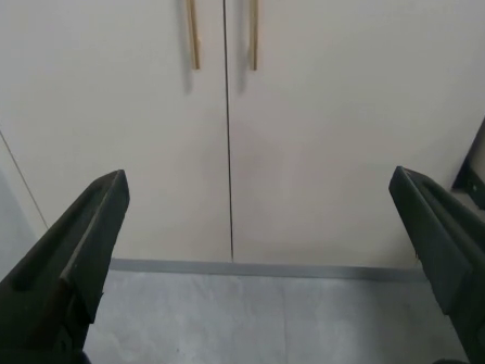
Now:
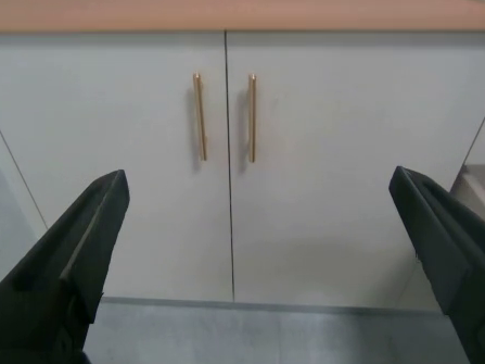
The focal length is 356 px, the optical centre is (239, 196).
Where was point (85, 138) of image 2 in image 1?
[56, 44]
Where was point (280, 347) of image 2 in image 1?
[284, 314]
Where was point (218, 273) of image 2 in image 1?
[215, 225]
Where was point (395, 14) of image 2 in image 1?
out of view
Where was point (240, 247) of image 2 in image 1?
[239, 191]
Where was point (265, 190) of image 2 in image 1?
[268, 114]
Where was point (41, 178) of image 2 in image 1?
[8, 101]
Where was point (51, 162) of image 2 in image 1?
[18, 79]
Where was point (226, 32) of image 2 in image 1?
out of view
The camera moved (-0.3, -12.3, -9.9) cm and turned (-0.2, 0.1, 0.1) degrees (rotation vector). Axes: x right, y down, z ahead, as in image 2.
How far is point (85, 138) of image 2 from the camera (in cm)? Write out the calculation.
Match in image 1: (56, 44)
Lens distortion: small
Corrected for the turn = (56, 44) rotated by (0.2, -0.1, -0.1) degrees = (55, 43)
Shift in y = 43 - 138 = -95 px
Pixels from centre = 43 - 196 = -153 px
Depth = (focal length * move down - pixels from centre * move ahead) / shift = (356 * (-12.3) - (-153) * (-9.9)) / (-95) = (-4378.8 - 1514.7) / (-95) = -5893.5 / (-95) = 62.0 cm
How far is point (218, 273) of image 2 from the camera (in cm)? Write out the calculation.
Match in image 1: (215, 225)
Lens distortion: small
Corrected for the turn = (215, 225) rotated by (0.2, -0.1, -0.1) degrees = (214, 224)
Shift in y = 224 - 273 = -49 px
Pixels from centre = 224 - 196 = 28 px
Depth = (focal length * move down - pixels from centre * move ahead) / shift = (356 * (-12.3) - 28 * (-9.9)) / (-49) = (-4378.8 - (-277.2)) / (-49) = -4101.6 / (-49) = 83.7 cm
